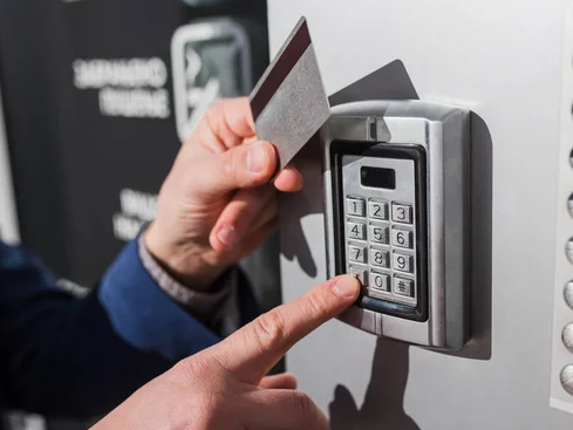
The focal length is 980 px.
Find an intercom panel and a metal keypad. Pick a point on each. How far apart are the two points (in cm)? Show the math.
Intercom panel: pixel (401, 216), depth ≈ 51.8 cm
Metal keypad: pixel (382, 246), depth ≈ 53.1 cm
Offset in the image plane ≈ 1.9 cm
Depth offset = 53.1 − 51.8 = 1.3 cm
Distance = √(offset in the image plane² + depth offset²) = √(1.9² + 1.3²) = 2.3 cm
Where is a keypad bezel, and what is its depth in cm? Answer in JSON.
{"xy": [409, 227], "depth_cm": 51.6}
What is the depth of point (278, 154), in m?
0.573
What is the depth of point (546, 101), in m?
0.475
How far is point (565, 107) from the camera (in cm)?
46.9
